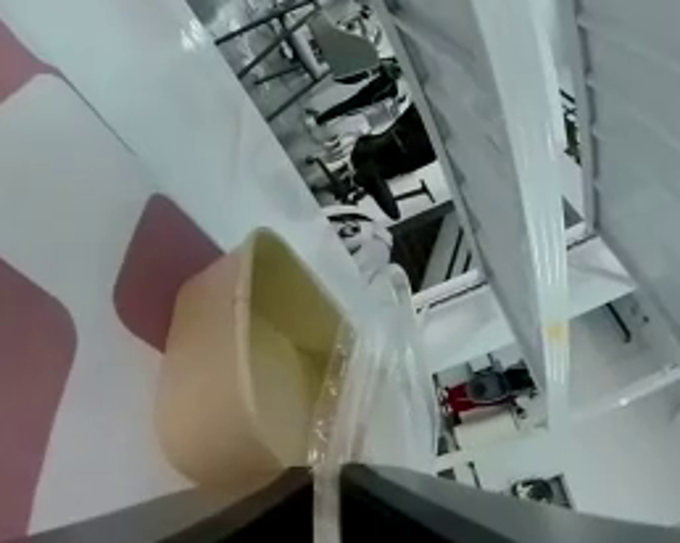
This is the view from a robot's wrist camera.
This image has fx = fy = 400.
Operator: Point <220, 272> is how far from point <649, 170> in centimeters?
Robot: It comes to 106.0 cm.
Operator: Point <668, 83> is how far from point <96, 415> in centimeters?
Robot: It comes to 96.9 cm.
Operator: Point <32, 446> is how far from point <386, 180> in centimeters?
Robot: It comes to 302.5 cm.
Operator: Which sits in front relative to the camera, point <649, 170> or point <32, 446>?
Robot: That's point <32, 446>.
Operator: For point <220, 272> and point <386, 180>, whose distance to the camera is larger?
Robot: The farther one is point <386, 180>.
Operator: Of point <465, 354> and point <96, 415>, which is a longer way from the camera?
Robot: It would be point <465, 354>.
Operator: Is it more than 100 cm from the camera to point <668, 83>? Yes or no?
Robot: No
